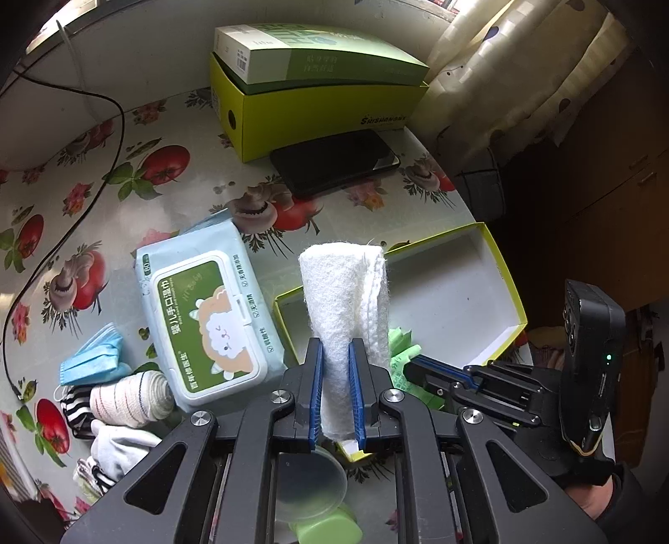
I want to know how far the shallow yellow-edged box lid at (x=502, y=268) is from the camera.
0.287 meters
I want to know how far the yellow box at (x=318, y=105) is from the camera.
0.238 meters
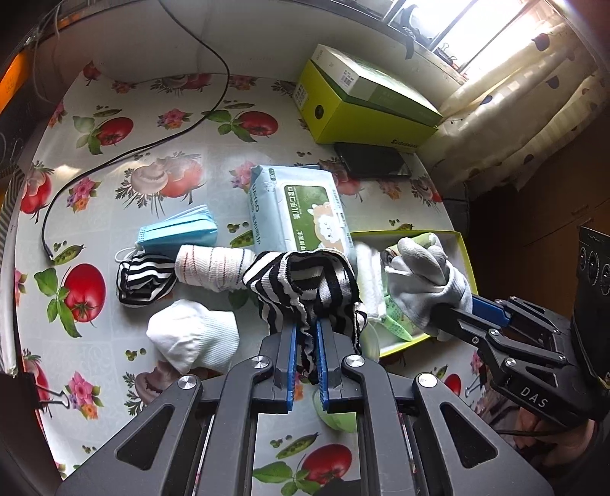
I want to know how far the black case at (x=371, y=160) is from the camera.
0.388 meters
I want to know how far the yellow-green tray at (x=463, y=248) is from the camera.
0.379 meters
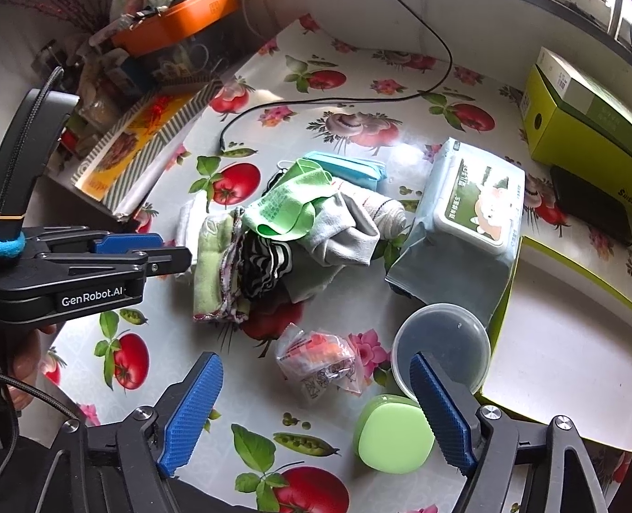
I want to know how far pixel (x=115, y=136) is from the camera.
0.486 meters
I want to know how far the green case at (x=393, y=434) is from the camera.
0.143 meters
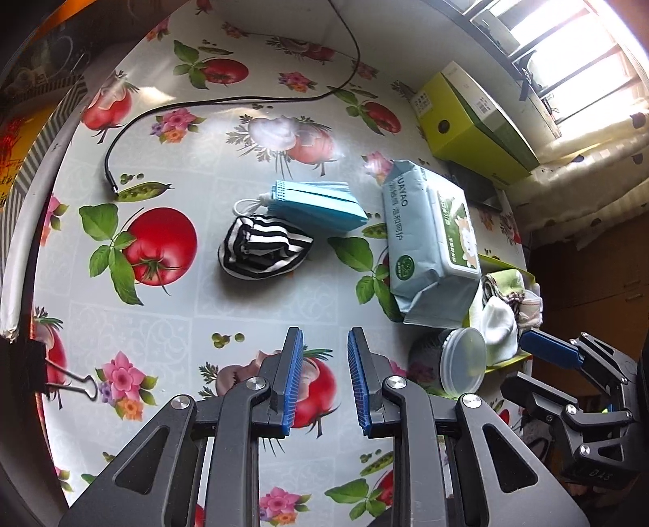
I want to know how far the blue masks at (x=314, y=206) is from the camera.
0.196 meters
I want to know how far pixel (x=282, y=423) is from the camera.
0.067 meters
